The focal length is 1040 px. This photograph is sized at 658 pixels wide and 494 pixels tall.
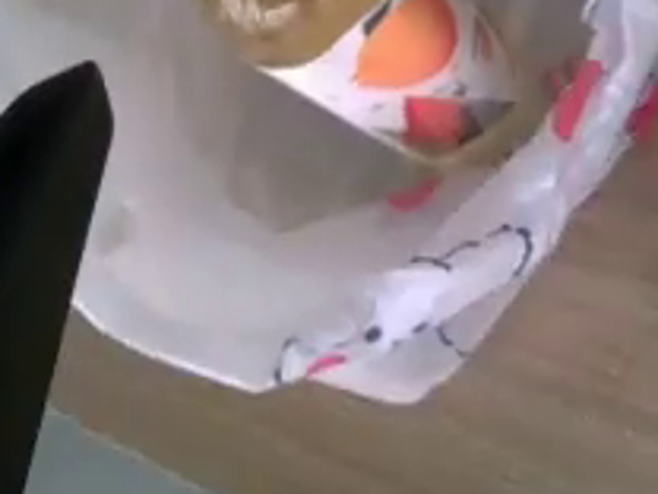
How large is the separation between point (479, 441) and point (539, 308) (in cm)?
5.3

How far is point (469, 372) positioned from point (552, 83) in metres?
0.114

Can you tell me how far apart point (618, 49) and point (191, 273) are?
16.1 centimetres

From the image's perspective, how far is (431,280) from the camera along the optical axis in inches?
12.47

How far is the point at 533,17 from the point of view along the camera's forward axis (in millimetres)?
405

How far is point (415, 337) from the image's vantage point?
375mm

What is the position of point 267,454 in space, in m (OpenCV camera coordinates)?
(-0.023, 0.082, 0.430)

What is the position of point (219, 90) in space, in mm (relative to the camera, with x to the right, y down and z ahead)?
(-46, -69, 454)

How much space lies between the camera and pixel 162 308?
33.7cm

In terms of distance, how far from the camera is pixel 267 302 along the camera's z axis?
33.9cm

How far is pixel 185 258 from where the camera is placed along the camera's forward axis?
0.371m

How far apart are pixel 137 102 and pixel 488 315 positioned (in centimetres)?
15.8

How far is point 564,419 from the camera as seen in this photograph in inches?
14.58

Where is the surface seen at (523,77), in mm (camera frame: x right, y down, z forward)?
(77, -66, 397)

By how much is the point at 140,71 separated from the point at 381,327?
0.534 feet

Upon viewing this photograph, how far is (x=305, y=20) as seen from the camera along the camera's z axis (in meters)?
0.298

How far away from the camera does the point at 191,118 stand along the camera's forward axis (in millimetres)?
437
